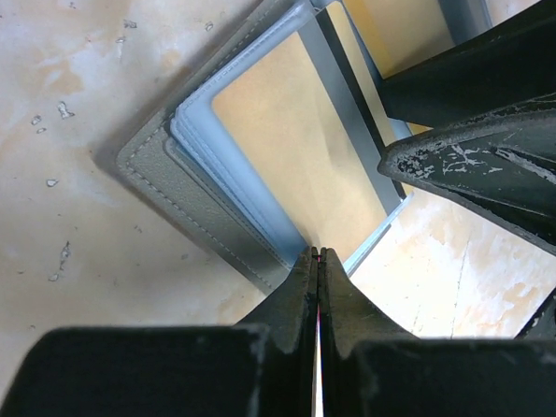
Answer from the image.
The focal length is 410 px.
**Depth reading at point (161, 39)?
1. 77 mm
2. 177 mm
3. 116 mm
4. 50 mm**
3

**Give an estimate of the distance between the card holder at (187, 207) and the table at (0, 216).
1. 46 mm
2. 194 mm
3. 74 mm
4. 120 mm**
1

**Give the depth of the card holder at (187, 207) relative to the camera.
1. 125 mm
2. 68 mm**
1

